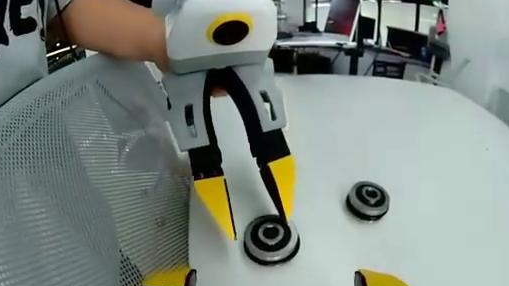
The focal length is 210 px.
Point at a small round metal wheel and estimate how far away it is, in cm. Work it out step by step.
Location: (270, 239)
Endpoints: (244, 240), (299, 240)
Apparent size = 299 - 244 = 55 px
Physical size ~ 4.2 cm
Distance = focal length * physical size / apparent size = 210 * 4.2 / 55 = 16.0 cm
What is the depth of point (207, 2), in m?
0.086
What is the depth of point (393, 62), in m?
1.578
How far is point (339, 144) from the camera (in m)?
0.281
